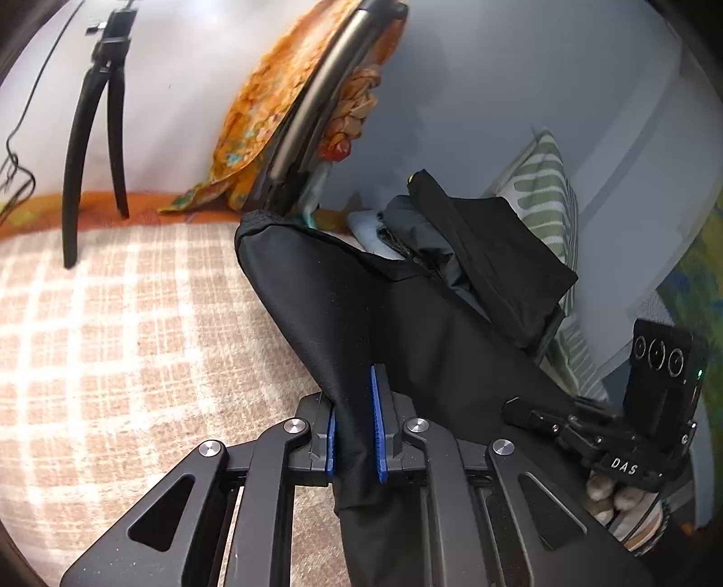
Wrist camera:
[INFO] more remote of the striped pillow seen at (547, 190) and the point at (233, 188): the striped pillow seen at (547, 190)
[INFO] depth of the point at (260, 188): 249 millimeters
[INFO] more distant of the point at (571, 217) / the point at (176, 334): the point at (571, 217)
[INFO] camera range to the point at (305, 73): 182 millimeters
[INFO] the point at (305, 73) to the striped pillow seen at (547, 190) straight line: 550 millimeters
